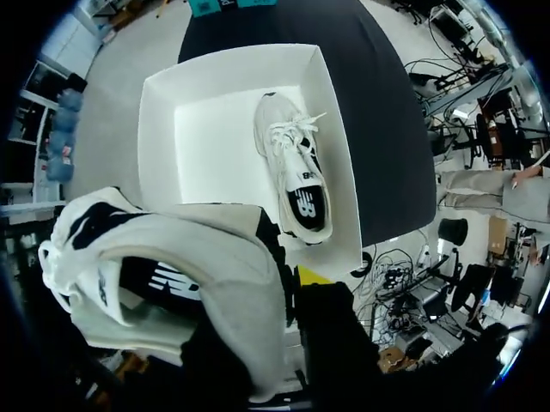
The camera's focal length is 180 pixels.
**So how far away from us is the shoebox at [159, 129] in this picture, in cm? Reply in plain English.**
The picture puts the shoebox at [159, 129] at a depth of 26.7 cm.

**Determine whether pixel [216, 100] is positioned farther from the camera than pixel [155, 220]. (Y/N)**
Y

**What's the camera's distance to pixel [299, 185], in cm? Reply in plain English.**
Pixel [299, 185] has a depth from the camera of 24.9 cm.

